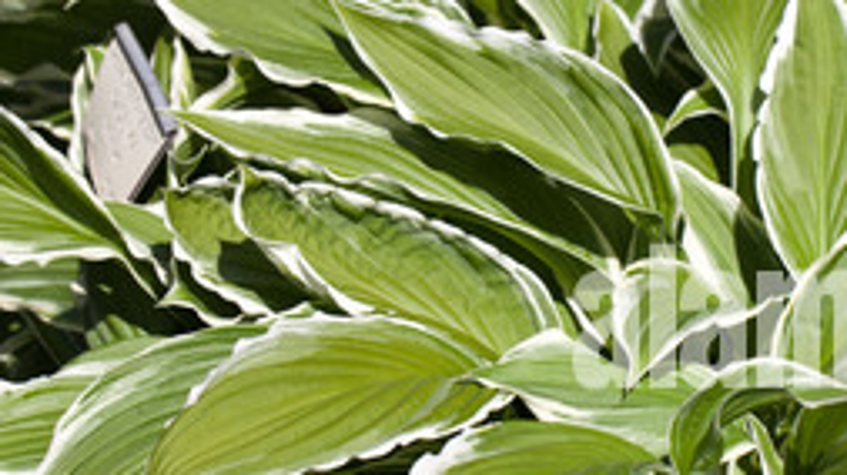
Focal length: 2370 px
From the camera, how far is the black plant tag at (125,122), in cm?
Approximately 105.1 cm.
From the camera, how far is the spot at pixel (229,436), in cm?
Approximately 88.3 cm.
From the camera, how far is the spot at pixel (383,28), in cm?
Approximately 97.5 cm.
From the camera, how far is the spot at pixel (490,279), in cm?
Approximately 97.8 cm.
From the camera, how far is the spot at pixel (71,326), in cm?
Approximately 109.1 cm.
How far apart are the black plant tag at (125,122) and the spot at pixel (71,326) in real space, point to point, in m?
Around 0.104 m.
